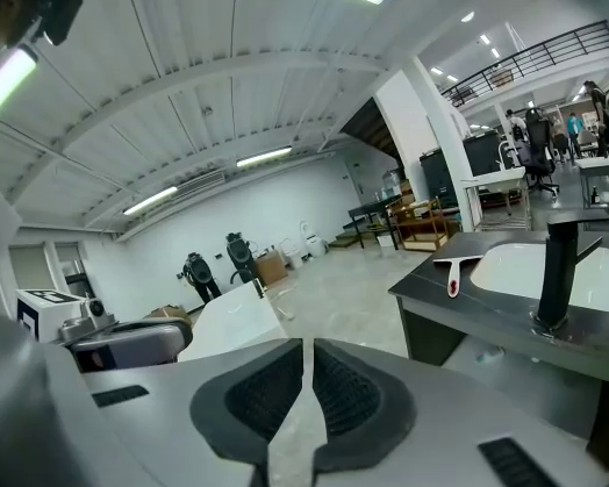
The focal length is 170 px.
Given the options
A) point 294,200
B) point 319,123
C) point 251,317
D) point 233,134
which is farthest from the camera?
point 294,200

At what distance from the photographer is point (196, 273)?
3003 mm

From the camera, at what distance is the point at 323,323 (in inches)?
68.04

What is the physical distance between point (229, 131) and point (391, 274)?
337.9cm

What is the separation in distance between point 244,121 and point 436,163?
3144 millimetres

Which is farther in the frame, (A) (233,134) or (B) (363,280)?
(A) (233,134)

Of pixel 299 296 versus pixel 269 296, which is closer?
pixel 299 296

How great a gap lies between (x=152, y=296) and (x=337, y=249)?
507.2cm

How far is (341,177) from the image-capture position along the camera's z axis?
5.236m

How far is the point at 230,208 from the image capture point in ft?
14.158

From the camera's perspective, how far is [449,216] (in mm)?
2230

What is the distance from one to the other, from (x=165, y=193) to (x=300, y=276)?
3.116 meters

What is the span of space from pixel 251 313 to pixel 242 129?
3015 mm

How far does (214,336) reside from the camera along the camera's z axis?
1087mm

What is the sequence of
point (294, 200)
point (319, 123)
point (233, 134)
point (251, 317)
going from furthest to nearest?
point (294, 200) → point (319, 123) → point (233, 134) → point (251, 317)

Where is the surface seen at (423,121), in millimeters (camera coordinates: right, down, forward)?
(2401, -2532, 2789)

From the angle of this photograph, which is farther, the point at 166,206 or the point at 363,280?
the point at 166,206

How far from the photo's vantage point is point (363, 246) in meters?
3.641

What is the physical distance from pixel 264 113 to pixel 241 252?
99.99 inches

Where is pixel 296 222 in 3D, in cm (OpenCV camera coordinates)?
(-20.9, -58.2, 484.4)

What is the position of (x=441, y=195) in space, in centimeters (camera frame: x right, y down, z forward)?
(222.1, -80.8, 240.6)

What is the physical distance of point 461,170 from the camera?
66.88 inches

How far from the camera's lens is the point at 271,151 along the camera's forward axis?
3.383 metres
